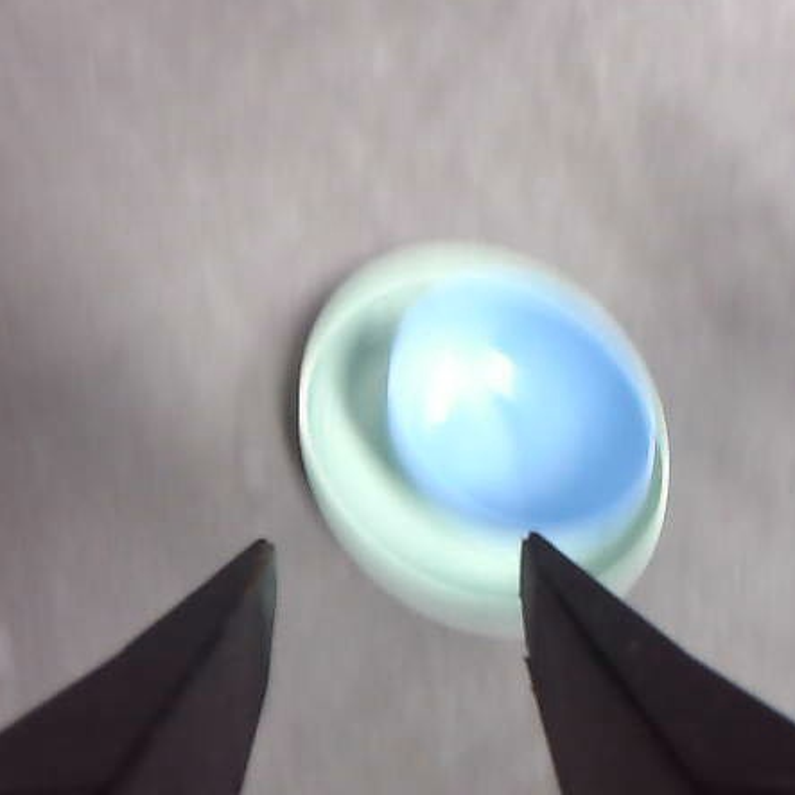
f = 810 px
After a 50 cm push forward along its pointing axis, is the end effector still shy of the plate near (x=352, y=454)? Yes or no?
No.
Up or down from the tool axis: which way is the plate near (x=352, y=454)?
Down.
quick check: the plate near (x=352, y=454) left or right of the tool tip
Left.
